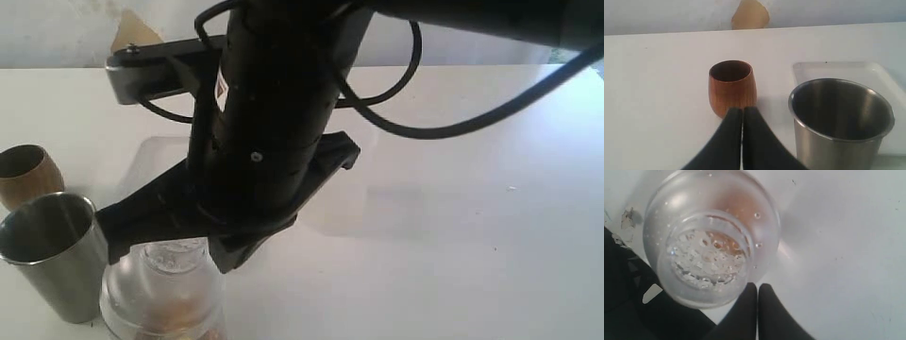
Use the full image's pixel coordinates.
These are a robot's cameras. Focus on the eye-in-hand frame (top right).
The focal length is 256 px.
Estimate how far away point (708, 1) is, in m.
0.693
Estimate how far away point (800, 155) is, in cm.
28.3
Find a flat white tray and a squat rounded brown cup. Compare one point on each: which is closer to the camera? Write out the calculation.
Flat white tray: at (817, 72), depth: about 51.1 cm
Squat rounded brown cup: at (731, 88), depth: about 35.4 cm
Comparison: 35.4 < 51.1
Closer to the camera: squat rounded brown cup
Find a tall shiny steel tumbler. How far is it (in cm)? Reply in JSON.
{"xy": [841, 122], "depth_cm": 32.3}
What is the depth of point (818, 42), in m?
0.620
